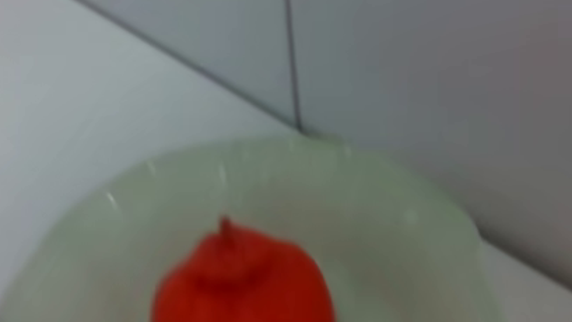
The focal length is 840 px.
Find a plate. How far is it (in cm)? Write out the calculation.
Position in the image: (438, 259)
Edges: (2, 301), (494, 301)
Size in the image = 494 - 2 = 492 px
True size ≈ 21.7 cm
Depth = focal length * true size / size in the image = 840 * 21.7 / 492 = 37.0 cm
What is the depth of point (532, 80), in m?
0.395
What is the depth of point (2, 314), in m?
0.372
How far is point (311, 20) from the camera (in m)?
0.492
